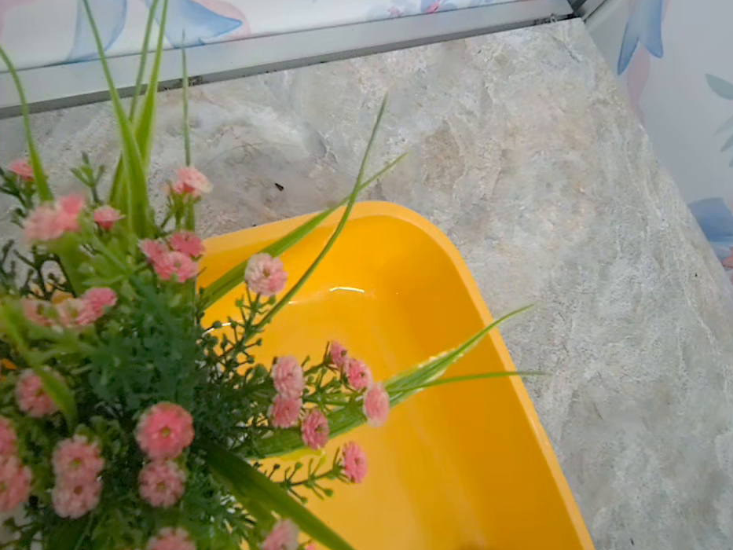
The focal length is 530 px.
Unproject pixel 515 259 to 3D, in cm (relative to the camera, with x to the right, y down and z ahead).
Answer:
(11.1, -1.1, 41.1)

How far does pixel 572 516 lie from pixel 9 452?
0.260 meters

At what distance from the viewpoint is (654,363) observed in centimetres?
44.3

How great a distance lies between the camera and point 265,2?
14.45 inches

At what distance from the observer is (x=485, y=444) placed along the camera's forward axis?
0.311 m

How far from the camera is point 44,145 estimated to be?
28.5cm

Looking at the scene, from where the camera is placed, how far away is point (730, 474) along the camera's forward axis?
44.3 centimetres

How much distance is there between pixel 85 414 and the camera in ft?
0.399

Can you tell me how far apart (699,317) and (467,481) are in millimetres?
292

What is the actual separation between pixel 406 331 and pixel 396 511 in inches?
3.88

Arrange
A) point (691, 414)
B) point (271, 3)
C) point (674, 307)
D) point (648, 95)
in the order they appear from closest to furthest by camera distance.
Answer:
point (271, 3), point (691, 414), point (674, 307), point (648, 95)

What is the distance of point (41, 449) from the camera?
118 millimetres

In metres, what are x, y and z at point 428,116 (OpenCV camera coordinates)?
(0.046, -0.115, 0.417)

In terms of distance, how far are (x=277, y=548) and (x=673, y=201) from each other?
0.529 meters

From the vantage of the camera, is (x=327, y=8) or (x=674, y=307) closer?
(x=327, y=8)

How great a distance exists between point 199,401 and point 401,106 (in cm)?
32.2

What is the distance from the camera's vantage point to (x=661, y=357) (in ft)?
1.475

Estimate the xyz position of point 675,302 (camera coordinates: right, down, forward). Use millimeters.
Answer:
(263, 22, 479)

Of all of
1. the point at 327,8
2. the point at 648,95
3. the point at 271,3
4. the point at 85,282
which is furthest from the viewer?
the point at 648,95

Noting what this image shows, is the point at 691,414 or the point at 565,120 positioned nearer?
the point at 691,414

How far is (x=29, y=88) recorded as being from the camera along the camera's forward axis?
0.300m
